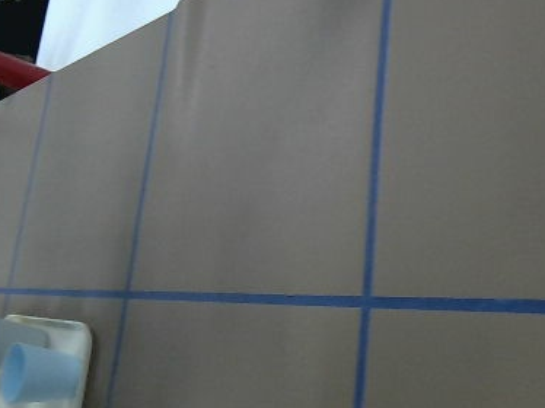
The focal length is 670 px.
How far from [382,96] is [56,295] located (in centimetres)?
63.5

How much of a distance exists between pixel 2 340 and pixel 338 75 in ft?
1.939

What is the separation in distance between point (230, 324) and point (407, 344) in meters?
0.223

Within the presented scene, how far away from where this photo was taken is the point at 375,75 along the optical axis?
0.614 metres

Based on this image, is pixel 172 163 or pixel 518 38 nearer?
pixel 518 38

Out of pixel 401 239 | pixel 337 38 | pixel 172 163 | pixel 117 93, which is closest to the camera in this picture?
pixel 401 239

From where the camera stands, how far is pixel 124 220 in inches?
35.76

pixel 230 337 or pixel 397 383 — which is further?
pixel 230 337

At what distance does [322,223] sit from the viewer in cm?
62.1

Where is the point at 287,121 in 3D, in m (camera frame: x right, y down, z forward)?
(0.016, -0.085, 0.694)

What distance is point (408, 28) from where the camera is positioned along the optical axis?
23.49 inches

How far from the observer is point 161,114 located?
2.954ft

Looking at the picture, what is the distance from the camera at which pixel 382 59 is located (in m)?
0.613

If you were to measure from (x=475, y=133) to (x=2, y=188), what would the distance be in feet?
3.412

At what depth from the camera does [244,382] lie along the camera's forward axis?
2.134 feet

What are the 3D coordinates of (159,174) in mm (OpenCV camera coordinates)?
(-145, -38, 867)

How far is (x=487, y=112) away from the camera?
0.514 m

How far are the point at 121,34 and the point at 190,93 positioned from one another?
522mm

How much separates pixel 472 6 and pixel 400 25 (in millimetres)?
75

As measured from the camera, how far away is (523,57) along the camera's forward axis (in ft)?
1.643

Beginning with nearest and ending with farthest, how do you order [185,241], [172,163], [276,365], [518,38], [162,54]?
1. [518,38]
2. [276,365]
3. [185,241]
4. [172,163]
5. [162,54]

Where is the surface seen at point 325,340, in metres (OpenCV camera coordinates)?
(0.046, 0.118, 0.585)

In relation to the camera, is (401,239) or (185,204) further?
(185,204)
